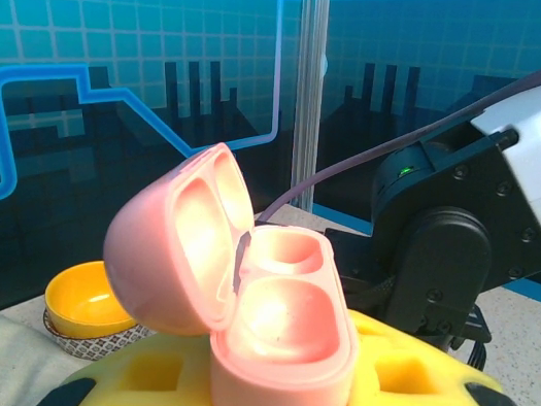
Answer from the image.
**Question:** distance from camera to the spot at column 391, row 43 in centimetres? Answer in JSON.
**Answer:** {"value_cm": 68.6}

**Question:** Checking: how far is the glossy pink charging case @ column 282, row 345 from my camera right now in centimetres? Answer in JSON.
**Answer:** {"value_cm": 6.2}

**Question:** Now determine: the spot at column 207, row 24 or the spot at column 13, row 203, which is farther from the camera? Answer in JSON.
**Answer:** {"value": "spot at column 207, row 24"}

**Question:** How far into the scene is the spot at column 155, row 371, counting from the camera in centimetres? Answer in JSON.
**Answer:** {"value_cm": 7.3}

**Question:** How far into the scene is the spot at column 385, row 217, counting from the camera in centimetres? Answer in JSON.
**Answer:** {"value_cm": 16.8}

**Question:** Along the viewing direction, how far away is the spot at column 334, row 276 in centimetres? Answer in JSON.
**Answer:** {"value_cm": 8.1}

